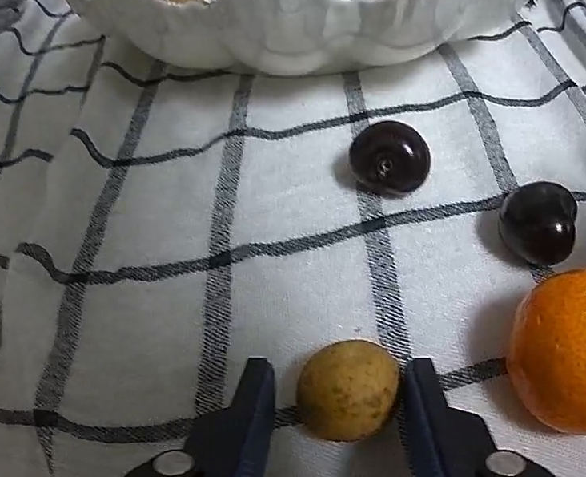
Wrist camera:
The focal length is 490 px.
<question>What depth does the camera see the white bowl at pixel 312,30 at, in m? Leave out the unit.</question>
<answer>0.167</answer>
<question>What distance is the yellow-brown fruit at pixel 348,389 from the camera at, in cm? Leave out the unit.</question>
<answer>10.8</answer>
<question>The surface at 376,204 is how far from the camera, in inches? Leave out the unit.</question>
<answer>6.7</answer>
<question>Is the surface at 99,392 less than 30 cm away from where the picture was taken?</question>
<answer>Yes</answer>
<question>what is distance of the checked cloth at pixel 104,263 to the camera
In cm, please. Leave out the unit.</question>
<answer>16.6</answer>
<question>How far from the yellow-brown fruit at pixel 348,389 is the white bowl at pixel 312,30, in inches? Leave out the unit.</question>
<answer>4.9</answer>
